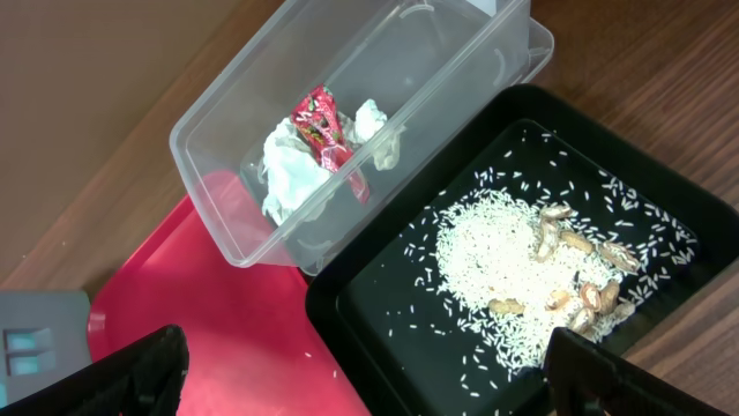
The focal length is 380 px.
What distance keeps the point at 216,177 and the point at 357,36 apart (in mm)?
216

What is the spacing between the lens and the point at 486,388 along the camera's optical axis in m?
0.28

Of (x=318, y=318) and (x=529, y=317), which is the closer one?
(x=529, y=317)

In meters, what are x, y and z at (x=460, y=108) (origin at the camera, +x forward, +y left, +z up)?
(0.308, -0.077, 0.081)

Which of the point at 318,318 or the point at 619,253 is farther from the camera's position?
the point at 318,318

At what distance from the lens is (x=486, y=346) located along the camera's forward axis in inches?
11.48

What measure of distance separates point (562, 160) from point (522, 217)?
5.8 centimetres

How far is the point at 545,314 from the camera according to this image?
11.01 inches

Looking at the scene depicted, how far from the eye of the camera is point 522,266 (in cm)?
29.5

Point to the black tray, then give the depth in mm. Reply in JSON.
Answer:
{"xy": [382, 303], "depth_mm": 336}

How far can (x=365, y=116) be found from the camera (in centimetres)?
35.1

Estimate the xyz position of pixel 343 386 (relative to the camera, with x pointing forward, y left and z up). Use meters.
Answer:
(0.330, 0.020, -0.159)

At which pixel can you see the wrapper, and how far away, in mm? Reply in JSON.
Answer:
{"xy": [322, 127], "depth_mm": 376}

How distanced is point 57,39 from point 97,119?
0.385ft

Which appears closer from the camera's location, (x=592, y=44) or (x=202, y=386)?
(x=592, y=44)

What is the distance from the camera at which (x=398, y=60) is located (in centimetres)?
39.7

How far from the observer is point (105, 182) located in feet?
1.86

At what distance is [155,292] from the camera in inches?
18.04

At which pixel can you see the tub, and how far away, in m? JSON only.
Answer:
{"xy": [232, 162], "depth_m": 0.428}

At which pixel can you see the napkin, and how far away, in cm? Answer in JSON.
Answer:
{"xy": [289, 173], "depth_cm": 35.7}

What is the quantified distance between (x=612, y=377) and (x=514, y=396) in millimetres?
241
